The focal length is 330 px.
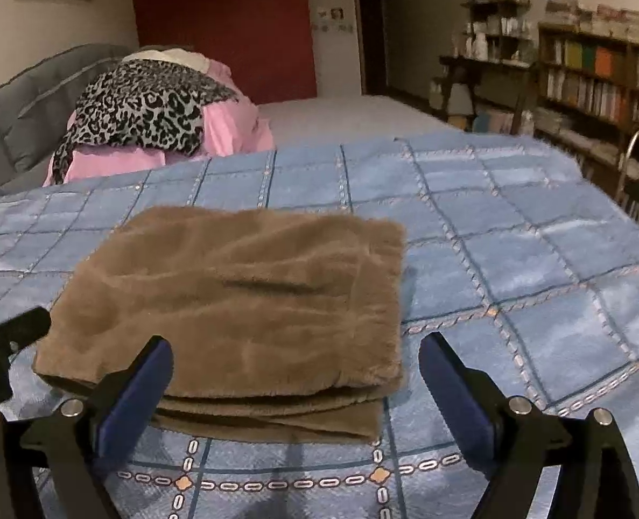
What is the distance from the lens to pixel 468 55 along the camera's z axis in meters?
2.399

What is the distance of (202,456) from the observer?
0.197 metres

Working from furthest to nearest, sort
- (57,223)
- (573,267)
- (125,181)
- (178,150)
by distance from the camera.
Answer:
(178,150) > (125,181) > (57,223) > (573,267)

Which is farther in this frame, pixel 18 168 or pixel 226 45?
pixel 226 45

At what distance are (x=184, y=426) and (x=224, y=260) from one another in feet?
0.465

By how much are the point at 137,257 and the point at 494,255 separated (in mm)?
392

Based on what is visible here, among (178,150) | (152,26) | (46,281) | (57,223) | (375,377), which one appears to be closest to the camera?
(375,377)

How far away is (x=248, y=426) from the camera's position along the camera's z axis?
215 mm

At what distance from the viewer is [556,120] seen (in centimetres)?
172.1

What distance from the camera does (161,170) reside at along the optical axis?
61.7 centimetres

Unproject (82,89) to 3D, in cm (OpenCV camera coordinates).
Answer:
(-136.1, -98.4, 136.6)

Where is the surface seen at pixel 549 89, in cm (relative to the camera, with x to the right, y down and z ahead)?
(172.3, -120.4, 175.0)

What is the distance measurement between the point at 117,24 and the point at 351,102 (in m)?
2.380

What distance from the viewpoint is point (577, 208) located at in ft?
1.374

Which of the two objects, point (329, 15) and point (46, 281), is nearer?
point (46, 281)

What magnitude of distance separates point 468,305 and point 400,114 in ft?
6.085

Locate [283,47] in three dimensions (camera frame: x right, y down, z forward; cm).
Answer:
(-33.5, -217.4, 288.0)

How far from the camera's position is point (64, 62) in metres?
1.150

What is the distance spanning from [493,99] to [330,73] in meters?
1.851

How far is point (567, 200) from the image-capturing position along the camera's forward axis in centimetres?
44.3

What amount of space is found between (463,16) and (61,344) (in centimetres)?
380.7

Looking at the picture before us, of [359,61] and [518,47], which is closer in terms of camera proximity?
[518,47]

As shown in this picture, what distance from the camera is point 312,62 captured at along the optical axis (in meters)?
3.003
